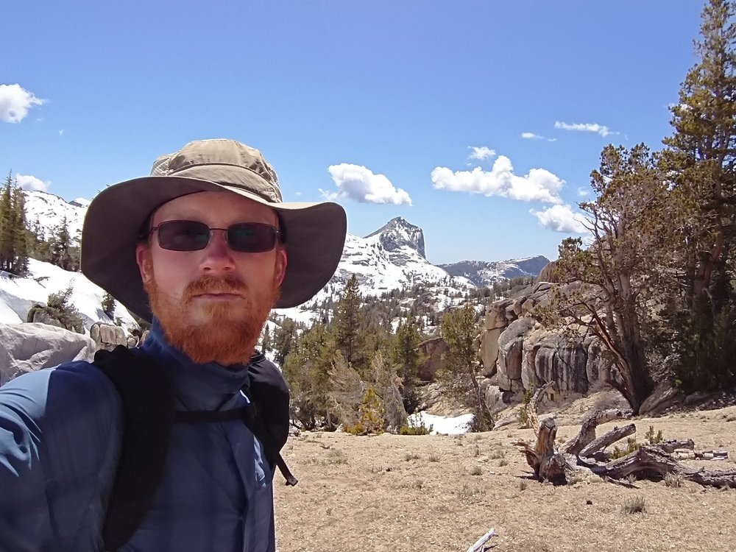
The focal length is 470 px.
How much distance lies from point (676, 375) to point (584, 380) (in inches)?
250

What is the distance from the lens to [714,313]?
13453mm

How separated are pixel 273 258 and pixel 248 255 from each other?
9cm

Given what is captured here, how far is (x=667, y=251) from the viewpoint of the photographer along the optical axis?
43.6 ft

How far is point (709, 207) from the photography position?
1485 cm

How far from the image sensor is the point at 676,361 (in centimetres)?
1395

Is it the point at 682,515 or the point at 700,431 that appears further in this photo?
the point at 700,431

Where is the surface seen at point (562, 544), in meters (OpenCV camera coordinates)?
(1.89, 2.60, 4.55)

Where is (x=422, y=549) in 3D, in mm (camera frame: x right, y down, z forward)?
(563, 2807, 4820)

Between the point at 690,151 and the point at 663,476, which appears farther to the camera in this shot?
the point at 690,151

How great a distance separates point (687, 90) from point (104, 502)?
21.5 metres

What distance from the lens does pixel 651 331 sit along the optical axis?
14953 millimetres

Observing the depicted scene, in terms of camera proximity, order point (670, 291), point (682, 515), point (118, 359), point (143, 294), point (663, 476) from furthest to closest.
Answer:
point (670, 291)
point (663, 476)
point (682, 515)
point (143, 294)
point (118, 359)

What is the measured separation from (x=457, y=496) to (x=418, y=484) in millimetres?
697

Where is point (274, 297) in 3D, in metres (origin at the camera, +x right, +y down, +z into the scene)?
(-0.29, 0.07, 1.49)

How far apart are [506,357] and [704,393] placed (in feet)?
43.7

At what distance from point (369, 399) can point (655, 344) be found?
32.1ft

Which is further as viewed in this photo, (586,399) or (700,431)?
(586,399)

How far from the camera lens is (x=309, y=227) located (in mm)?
1719

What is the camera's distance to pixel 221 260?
125cm

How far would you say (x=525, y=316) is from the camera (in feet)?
89.2

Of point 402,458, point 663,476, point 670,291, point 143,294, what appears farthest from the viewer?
point 670,291

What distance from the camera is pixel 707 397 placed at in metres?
12.3
